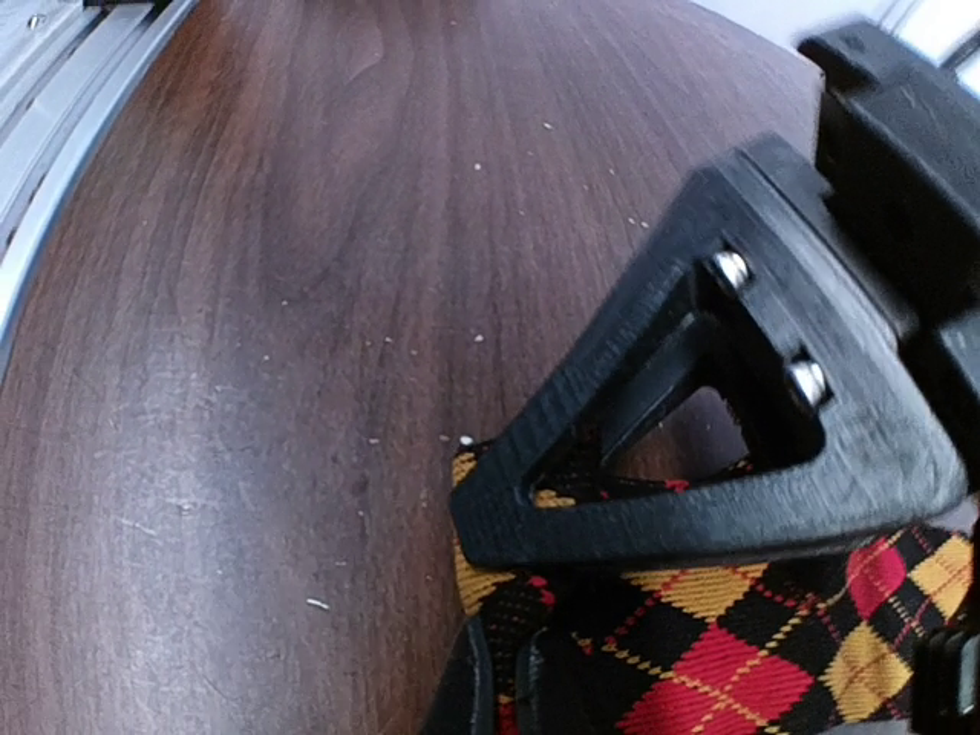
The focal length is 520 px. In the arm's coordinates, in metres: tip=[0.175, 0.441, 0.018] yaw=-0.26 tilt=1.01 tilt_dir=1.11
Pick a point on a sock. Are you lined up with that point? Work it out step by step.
Sock: at (720, 645)
Spot straight below the gripper: (494, 643)
Gap right in the image ≈ 0.053 m
Gap up in the image ≈ -0.005 m
Image right, in the arm's axes = (cos(yaw), sin(yaw)) = (cos(-0.26), sin(-0.26)) = (0.966, -0.257)
Image up, in the arm's axes = (-sin(yaw), cos(yaw)) = (0.257, 0.966)
Move = gap right × image right + gap up × image up = 0.053 × (0.966, -0.257) + (-0.005) × (0.257, 0.966) = (0.050, -0.018) m
New position = tip + move = (0.175, 0.441) + (0.050, -0.018) = (0.225, 0.423) m
Length of the move = √(0.050² + (-0.018)²) = 0.053 m
Lined up (within 0.02 m)? 0.053 ≥ 0.02, so no
